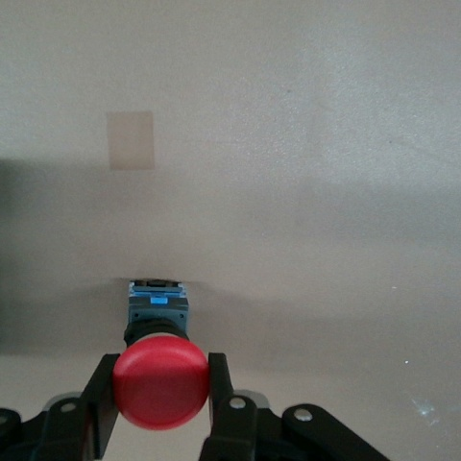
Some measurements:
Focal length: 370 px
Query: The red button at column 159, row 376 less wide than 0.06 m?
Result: yes
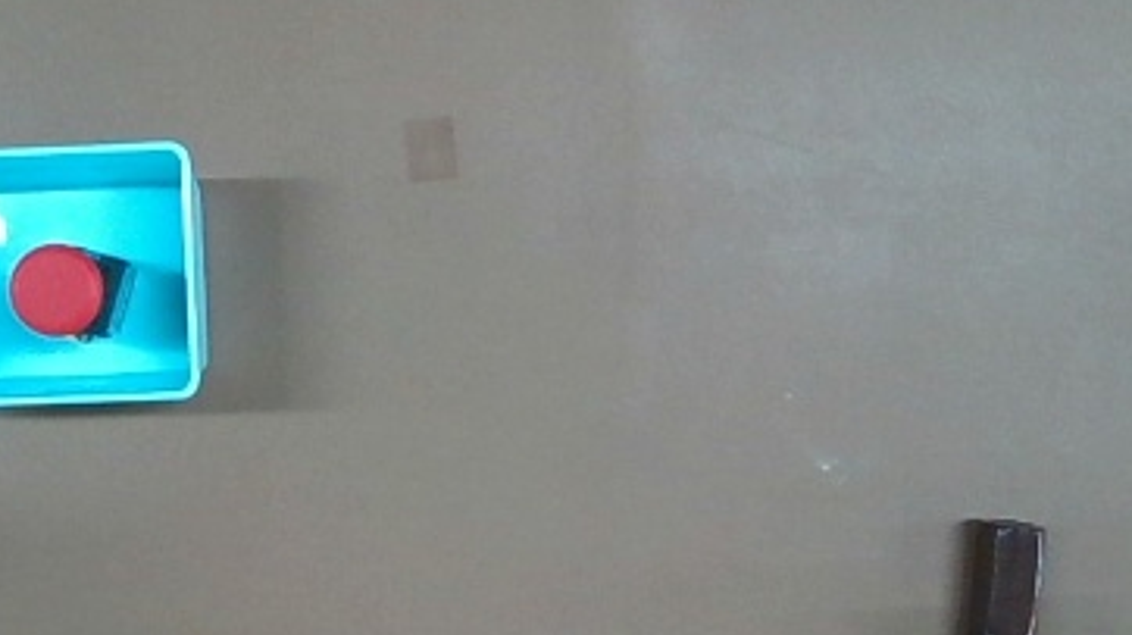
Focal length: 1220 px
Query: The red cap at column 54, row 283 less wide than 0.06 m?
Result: yes
